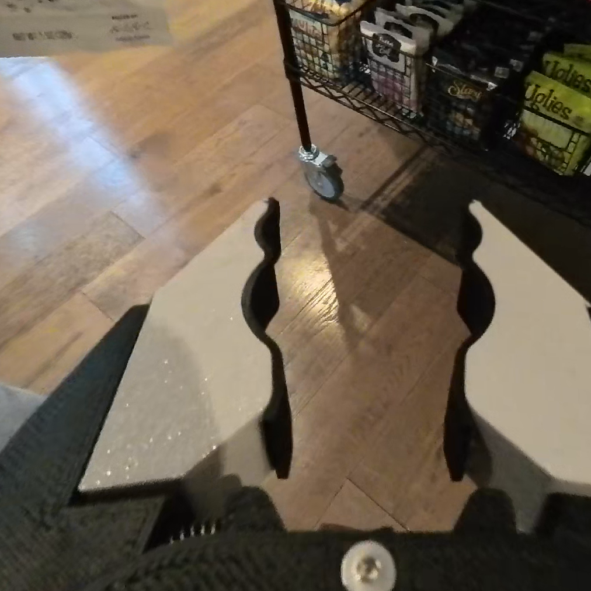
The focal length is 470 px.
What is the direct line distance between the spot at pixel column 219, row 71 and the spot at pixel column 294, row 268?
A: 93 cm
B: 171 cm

A: 93 cm

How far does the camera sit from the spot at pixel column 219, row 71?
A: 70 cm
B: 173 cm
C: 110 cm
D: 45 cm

B: 173 cm

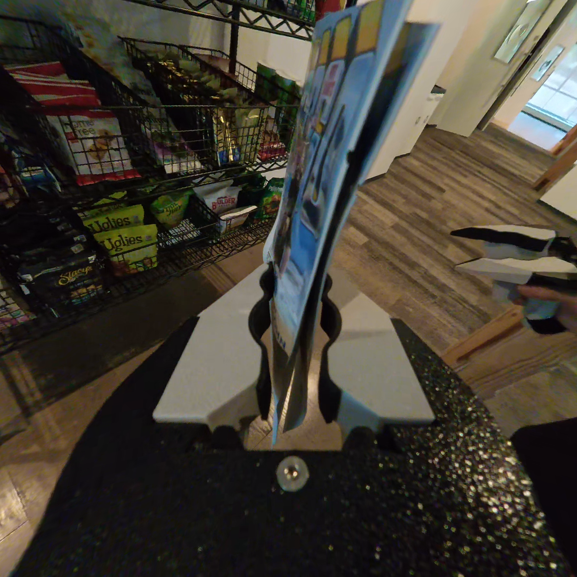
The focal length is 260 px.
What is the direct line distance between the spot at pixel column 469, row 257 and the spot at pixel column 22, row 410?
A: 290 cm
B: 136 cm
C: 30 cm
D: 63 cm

A: 290 cm

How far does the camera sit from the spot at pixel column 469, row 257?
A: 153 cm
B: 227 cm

B: 227 cm

